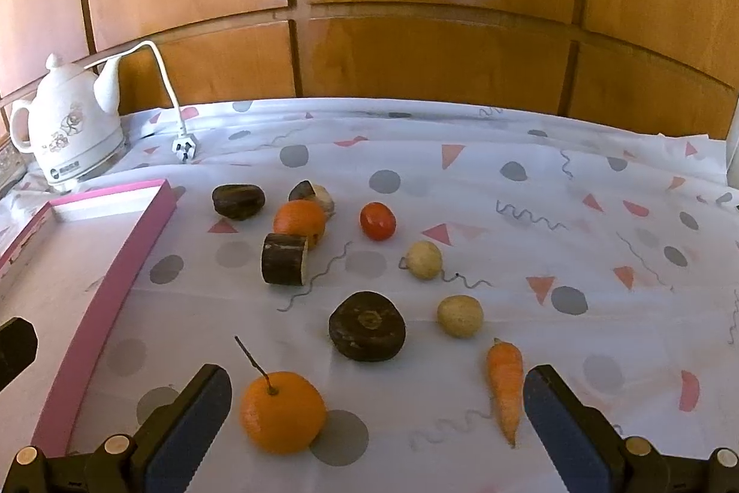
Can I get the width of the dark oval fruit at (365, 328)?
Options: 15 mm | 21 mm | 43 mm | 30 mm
43 mm
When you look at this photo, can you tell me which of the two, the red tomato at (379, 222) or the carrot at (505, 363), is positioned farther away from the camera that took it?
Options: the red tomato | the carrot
the red tomato
